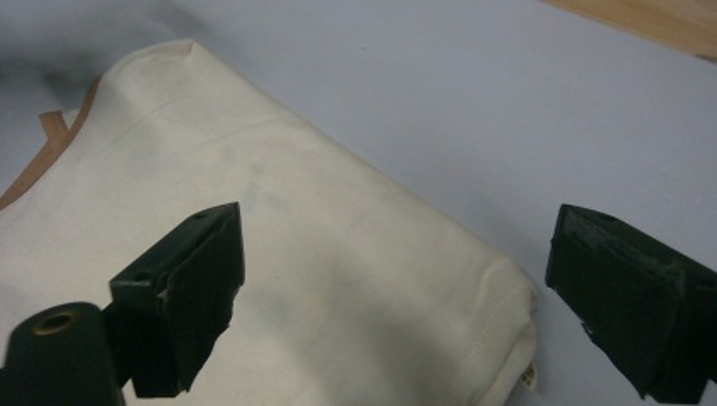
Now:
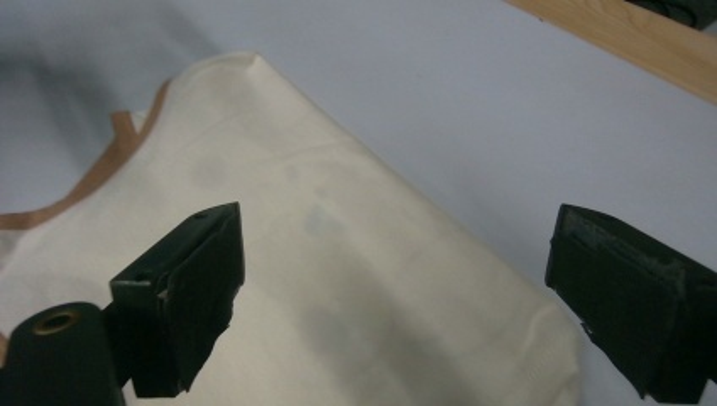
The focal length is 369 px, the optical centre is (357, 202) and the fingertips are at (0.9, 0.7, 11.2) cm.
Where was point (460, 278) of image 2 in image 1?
[406, 241]
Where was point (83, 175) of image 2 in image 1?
[13, 181]
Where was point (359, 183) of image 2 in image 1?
[297, 156]
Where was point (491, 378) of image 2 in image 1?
[442, 341]
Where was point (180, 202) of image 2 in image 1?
[111, 196]
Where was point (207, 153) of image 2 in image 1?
[140, 143]
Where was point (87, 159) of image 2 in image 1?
[18, 166]
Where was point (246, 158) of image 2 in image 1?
[180, 144]
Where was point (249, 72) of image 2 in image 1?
[185, 60]
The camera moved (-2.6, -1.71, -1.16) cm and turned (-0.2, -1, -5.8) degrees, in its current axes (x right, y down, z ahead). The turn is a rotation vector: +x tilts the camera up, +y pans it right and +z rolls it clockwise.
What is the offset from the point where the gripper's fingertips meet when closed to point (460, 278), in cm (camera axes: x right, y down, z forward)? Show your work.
In image 1: (406, 241)
Lens distortion: small
Without the rotation = (406, 241) rotated by (0.2, 1, 5.8) degrees = (408, 245)
Parallax in x = 408 - 460 = -52 px
Pixels from centre = 408 - 357 = 51 px
Depth = (focal length * move right - pixels from centre * move ahead) / parallax = (369 * (-2.6) - 51 * (-1.16)) / (-52) = (-959.4 - (-59.16)) / (-52) = -900.24 / (-52) = 17.3 cm
Right of the camera = (x - centre x) * depth / focal length = (460 - 357) * 17.3 / 369 = 4.8 cm
Down from the camera = (y - centre y) * depth / focal length = (278 - 202) * 17.3 / 369 = 3.6 cm
From the fingertips = (right, down, depth) - fingertips = (4.8, 3.6, 17.3) - (0.9, 0.7, 11.2) = (3.9, 2.9, 6.1) cm
Between the fingers? no
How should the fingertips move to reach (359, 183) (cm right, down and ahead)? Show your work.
In image 1: (297, 156)
Lens distortion: small
Without the rotation = (297, 156) rotated by (0.2, 1, 5.8) degrees = (309, 149)
Parallax in x = 309 - 359 = -50 px
Pixels from centre = 309 - 357 = -48 px
Depth = (focal length * move right - pixels from centre * move ahead) / parallax = (369 * (-2.6) - (-48) * (-1.16)) / (-50) = (-959.4 - 55.68) / (-50) = -1015.08 / (-50) = 20.3 cm
Right of the camera = (x - centre x) * depth / focal length = (359 - 357) * 20.3 / 369 = 0.1 cm
Down from the camera = (y - centre y) * depth / focal length = (183 - 202) * 20.3 / 369 = -1.0 cm
From the fingertips = (right, down, depth) - fingertips = (0.1, -1.0, 20.3) - (0.9, 0.7, 11.2) = (-0.8, -1.7, 9.1) cm
Between the fingers? no
